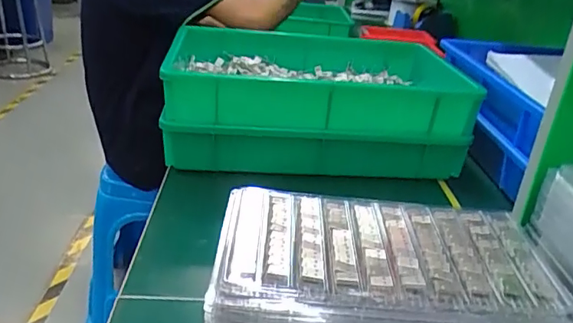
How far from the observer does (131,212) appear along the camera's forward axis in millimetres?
1322

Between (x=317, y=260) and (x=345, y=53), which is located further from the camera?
(x=345, y=53)

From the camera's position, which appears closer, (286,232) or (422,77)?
(286,232)

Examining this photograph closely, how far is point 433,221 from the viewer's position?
0.508 metres

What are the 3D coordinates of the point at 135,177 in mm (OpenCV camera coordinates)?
(-386, 42, 1328)

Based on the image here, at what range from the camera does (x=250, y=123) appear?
2.217 feet

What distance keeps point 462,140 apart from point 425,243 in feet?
0.990

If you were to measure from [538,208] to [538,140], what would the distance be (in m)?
0.077

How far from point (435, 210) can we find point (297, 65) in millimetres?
476

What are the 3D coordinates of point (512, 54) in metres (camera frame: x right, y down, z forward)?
(0.395, -0.186, 0.896)

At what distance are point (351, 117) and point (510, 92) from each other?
0.801 feet

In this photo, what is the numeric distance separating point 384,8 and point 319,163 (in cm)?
128.8

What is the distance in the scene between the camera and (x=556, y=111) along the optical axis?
520mm

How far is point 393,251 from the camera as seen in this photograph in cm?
45.6

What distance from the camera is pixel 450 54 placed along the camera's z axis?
36.10 inches

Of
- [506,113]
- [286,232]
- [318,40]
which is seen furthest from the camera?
[318,40]

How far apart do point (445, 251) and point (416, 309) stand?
84 millimetres

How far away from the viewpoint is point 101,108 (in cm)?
129.5

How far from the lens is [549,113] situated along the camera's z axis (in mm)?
532

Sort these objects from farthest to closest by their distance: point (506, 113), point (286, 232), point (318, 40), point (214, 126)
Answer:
point (318, 40) → point (506, 113) → point (214, 126) → point (286, 232)

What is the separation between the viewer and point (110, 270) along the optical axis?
4.560 feet

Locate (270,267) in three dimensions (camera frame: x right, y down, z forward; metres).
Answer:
(-0.014, 0.088, 0.426)

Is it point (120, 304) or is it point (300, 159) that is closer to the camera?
point (120, 304)
